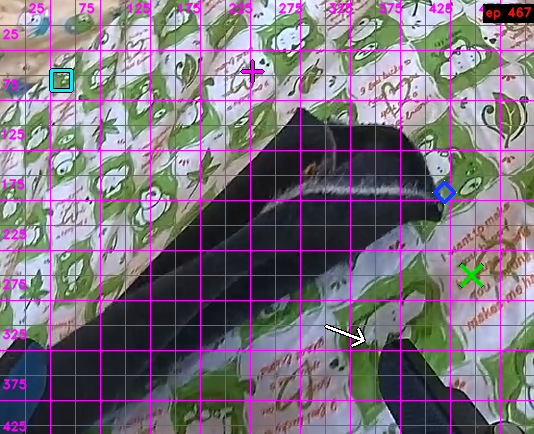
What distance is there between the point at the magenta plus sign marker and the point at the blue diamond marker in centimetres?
approx. 15 centimeters
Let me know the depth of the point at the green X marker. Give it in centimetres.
approx. 13 centimeters
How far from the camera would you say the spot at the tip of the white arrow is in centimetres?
approx. 15 centimeters
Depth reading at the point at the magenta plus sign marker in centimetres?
approx. 26 centimeters
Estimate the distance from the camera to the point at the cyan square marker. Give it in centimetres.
approx. 35 centimeters
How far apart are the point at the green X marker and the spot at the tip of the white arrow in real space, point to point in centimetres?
approx. 4 centimeters
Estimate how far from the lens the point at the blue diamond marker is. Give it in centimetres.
approx. 16 centimeters
